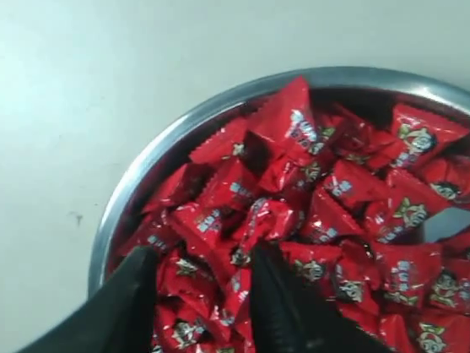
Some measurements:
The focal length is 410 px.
- Compute the distance from the fingertips to the steel bowl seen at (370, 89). Measure in cm. Reply in plain English.
- About 10.3cm straight-line.
- What advance is still needed to bring the fingertips level with the red candy seen at (411, 268)? Measure in cm. Reply in plain English.
- Roughly 6.4cm ahead of the tips.
